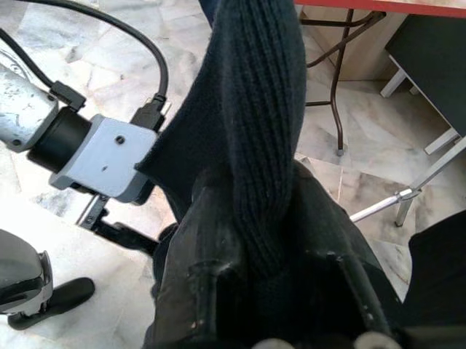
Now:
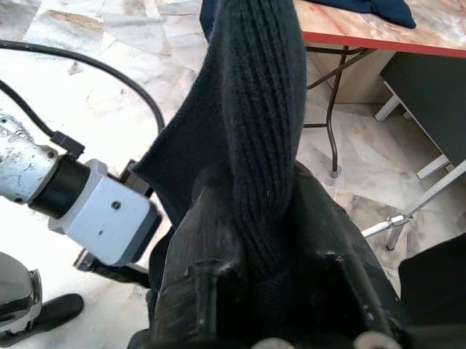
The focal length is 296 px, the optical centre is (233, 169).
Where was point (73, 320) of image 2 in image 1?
[86, 302]
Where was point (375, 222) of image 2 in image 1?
[382, 198]
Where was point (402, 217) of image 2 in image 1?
[410, 191]
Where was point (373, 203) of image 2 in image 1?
[380, 181]
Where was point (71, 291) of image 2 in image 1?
[82, 275]
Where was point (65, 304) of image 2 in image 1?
[76, 287]
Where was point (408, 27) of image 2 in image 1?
out of view
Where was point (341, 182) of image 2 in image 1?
[347, 161]
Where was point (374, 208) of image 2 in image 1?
[381, 185]
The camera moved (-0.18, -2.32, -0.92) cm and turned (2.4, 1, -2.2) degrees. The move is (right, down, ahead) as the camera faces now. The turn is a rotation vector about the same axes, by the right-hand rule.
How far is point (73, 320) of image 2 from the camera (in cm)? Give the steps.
In image 1: (86, 302)
Lens distortion: small
Without the rotation = (86, 302) rotated by (-2.4, -1, 2.2) degrees = (71, 312)
Disparity in y = 312 - 320 = -8 px, too small to triangulate
Depth by eye: about 77.1 cm
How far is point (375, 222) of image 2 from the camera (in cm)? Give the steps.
In image 1: (382, 198)
Lens distortion: small
Without the rotation = (382, 198) rotated by (-2.4, -1, 2.2) degrees = (375, 216)
Disparity in y = 216 - 222 = -6 px, too small to triangulate
Depth by eye: about 119.3 cm
